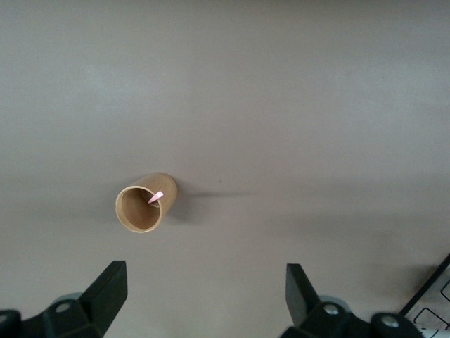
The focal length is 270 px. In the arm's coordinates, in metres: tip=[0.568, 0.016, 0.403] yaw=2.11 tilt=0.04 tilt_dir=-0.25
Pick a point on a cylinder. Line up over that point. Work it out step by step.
Cylinder: at (143, 203)
Where the gripper would land: (225, 170)
Error right in the image: about -0.161 m
Error up in the image: about -0.060 m
Image right, in the arm's axes = (cos(yaw), sin(yaw)) = (cos(2.11), sin(2.11)) = (-0.513, 0.858)
Image up, in the arm's axes = (-sin(yaw), cos(yaw)) = (-0.858, -0.513)
Move = error right * image right + error up * image up = -0.161 * (-0.513, 0.858) + (-0.060) * (-0.858, -0.513) = (0.134, -0.107) m
Goal = tip + move = (0.568, 0.016) + (0.134, -0.107) = (0.702, -0.091) m
Length of the move = sqrt(0.134^2 + (-0.107)^2) = 0.171 m
Already lined up (within 0.02 m)? 0.171 >= 0.02, so no
